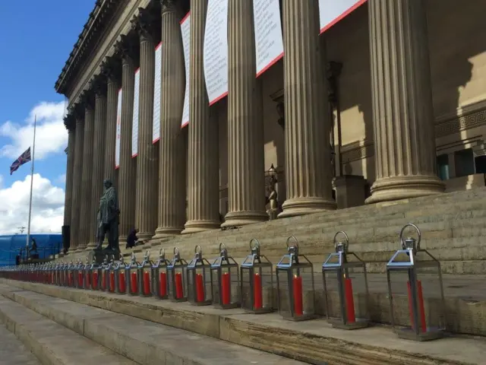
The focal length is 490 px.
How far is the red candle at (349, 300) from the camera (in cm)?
394.3
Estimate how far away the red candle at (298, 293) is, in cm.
455.9
